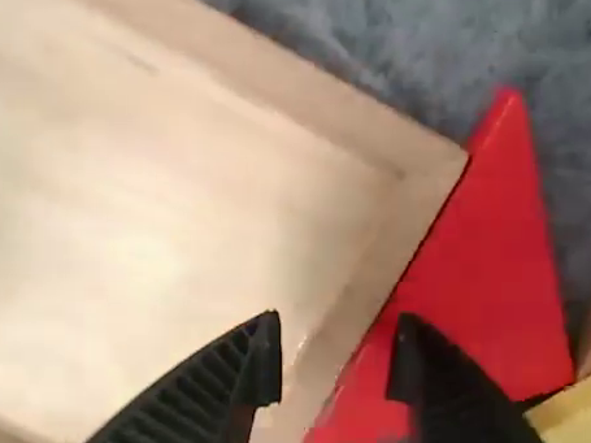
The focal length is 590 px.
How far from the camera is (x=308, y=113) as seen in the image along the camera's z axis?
0.402ft

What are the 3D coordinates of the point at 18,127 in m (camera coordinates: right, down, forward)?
(-0.061, -0.021, 0.132)

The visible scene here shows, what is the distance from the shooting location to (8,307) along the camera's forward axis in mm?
144

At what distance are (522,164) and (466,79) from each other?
21 millimetres

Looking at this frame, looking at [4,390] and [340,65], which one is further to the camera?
[4,390]

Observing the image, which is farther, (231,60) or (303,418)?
(303,418)

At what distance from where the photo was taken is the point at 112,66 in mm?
128

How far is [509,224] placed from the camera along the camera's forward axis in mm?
128

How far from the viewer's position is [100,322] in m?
0.14

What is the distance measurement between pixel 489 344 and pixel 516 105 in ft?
0.18

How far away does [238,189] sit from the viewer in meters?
0.13

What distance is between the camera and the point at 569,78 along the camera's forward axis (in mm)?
125

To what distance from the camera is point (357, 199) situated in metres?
0.13

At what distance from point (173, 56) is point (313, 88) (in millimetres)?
31

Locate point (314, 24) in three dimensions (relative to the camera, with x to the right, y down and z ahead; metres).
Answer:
(0.004, -0.041, 0.124)

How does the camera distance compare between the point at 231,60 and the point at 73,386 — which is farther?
the point at 73,386

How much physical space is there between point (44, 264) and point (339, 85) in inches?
3.16

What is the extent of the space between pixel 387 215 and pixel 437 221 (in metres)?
0.01

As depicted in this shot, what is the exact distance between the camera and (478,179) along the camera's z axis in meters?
0.12

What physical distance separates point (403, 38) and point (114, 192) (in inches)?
2.82

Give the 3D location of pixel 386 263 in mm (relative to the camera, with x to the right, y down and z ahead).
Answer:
(20, 9, 130)
